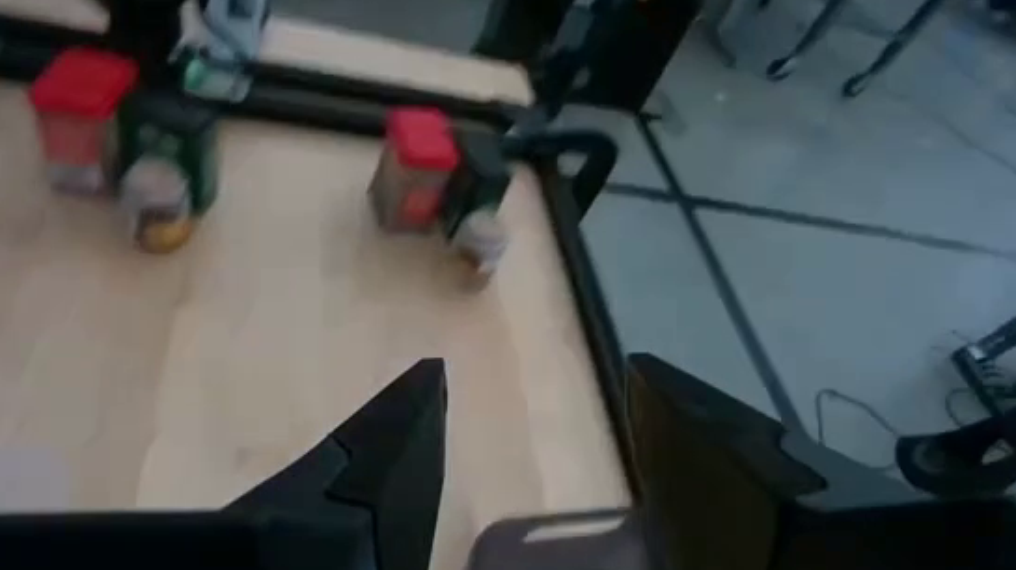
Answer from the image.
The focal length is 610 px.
At its longest, the container seen at (84, 82) measures roughly 9.8 cm.
The container seen at (84, 82) is at a depth of 39.0 cm.
